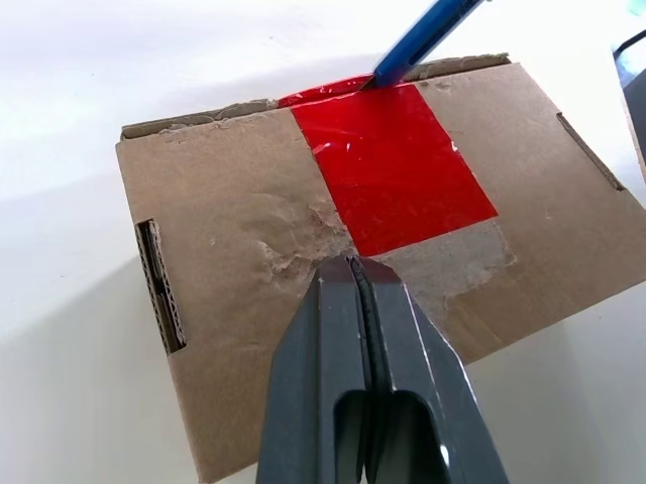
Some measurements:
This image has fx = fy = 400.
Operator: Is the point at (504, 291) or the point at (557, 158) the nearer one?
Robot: The point at (504, 291)
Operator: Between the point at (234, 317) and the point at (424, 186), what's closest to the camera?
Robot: The point at (234, 317)
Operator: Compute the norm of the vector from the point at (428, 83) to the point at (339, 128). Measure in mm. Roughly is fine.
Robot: 44 mm
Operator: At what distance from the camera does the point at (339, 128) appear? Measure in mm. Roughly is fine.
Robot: 133 mm
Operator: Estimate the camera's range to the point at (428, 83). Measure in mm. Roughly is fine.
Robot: 150 mm
